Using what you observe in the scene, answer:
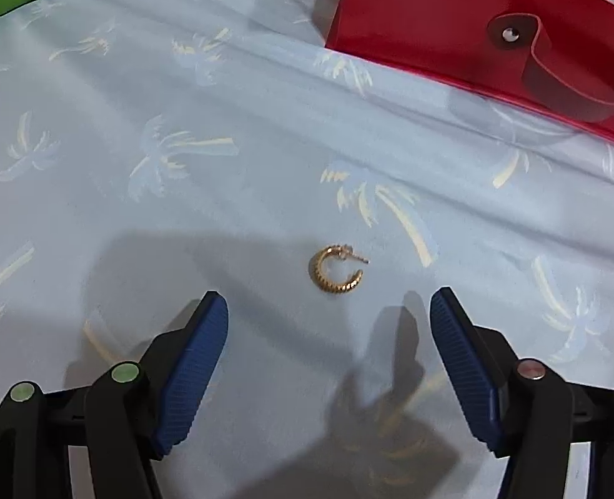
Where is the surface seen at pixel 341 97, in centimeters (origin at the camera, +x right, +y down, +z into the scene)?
(1.7, -7.5, 18.1)

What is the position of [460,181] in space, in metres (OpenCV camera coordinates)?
(0.069, -0.029, 0.161)

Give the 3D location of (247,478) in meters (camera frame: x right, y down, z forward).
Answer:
(-0.019, 0.071, 0.103)

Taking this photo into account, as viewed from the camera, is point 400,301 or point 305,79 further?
point 305,79

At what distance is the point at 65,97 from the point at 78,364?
0.465 feet

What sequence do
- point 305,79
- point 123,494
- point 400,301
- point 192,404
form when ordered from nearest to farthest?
point 123,494
point 192,404
point 400,301
point 305,79

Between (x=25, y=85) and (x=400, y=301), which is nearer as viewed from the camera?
(x=400, y=301)

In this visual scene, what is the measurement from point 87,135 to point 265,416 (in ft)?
0.476

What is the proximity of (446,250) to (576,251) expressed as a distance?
2.82 inches

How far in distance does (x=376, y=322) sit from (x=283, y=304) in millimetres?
33

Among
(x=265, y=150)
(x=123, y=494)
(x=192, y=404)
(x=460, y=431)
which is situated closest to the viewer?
(x=123, y=494)

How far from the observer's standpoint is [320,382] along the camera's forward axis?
0.120 m

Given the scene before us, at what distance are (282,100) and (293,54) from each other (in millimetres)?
42

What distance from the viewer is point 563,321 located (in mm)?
134

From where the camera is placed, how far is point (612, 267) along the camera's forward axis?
0.146 m

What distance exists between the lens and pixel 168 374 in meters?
0.081

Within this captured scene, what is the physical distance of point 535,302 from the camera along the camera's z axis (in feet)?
0.449

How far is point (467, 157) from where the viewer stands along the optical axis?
0.169m

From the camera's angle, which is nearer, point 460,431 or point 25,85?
point 460,431

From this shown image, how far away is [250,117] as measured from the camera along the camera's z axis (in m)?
0.169

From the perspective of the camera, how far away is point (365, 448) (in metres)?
0.111

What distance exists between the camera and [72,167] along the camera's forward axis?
0.484 feet

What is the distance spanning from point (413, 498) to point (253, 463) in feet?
0.169
